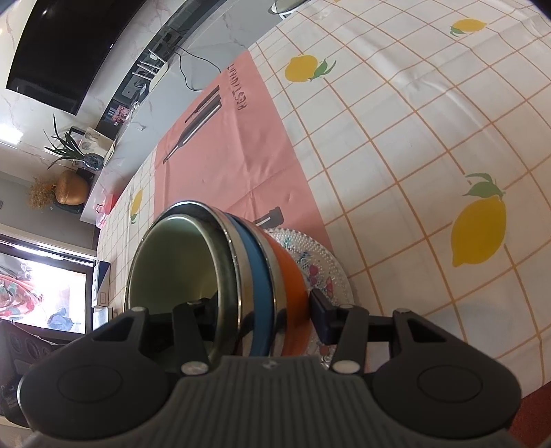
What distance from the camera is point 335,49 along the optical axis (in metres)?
0.242

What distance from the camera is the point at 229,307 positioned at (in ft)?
0.305

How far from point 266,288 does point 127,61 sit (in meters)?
1.754

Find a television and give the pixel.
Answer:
(69, 45)

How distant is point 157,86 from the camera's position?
3.896ft

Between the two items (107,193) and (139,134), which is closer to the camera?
(139,134)

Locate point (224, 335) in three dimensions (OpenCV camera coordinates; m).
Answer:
(-0.017, 0.038, 0.090)

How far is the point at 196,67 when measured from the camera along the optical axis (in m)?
1.153

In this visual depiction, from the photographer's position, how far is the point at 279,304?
0.103m

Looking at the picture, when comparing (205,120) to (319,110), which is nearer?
(319,110)

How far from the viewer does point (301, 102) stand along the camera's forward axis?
0.255m

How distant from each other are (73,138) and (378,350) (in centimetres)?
217.8

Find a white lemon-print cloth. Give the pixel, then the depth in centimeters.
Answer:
[413, 138], 16.8 centimeters

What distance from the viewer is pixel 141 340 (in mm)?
66

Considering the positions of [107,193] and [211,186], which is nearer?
[211,186]

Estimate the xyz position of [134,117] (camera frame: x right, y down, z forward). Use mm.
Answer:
(-837, -706, 1314)

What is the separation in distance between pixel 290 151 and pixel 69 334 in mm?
2480

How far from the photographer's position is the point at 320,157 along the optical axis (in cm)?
22.2

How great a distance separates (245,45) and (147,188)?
109.5 centimetres
